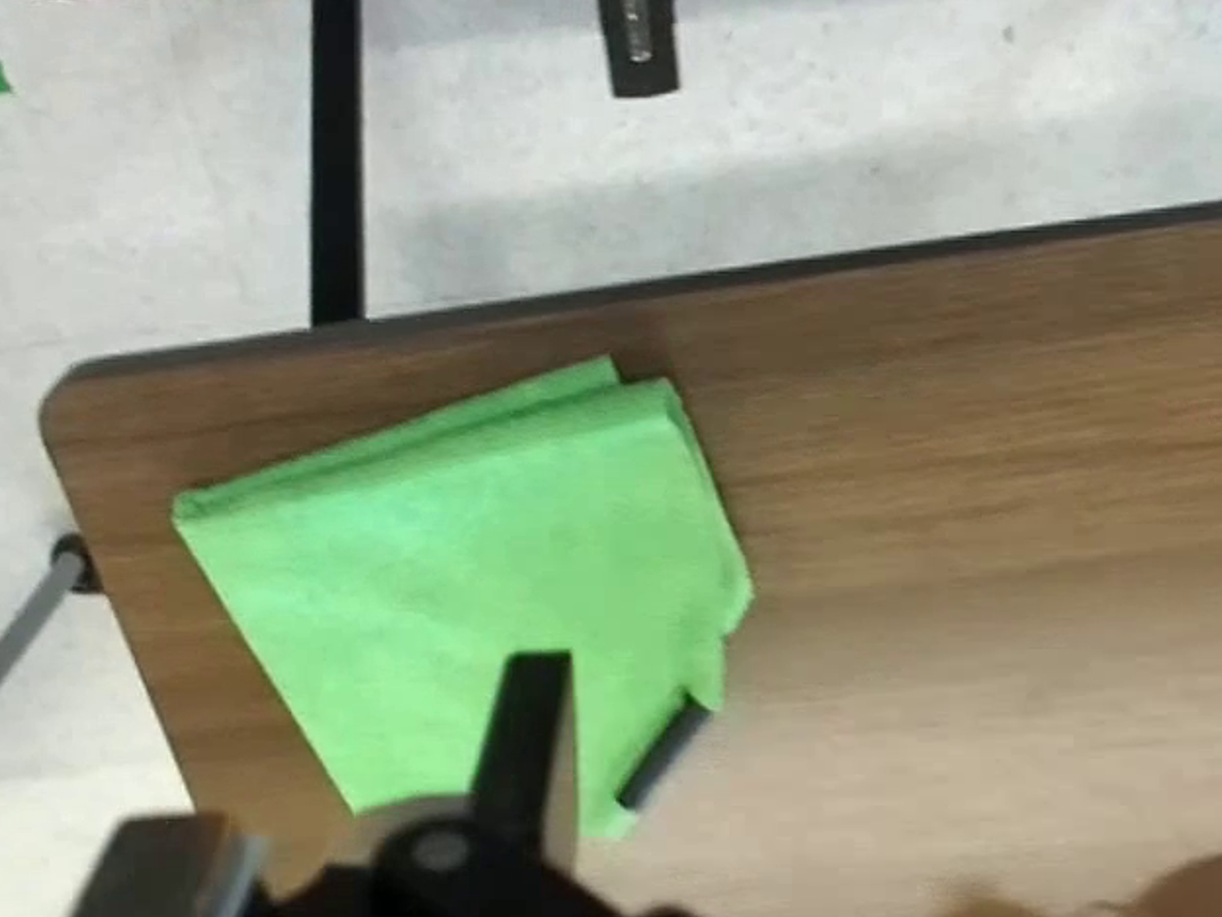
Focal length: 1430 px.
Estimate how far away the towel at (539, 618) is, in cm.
46.0
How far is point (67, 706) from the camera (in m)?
1.311
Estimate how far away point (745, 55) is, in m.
1.011
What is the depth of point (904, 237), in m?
1.080
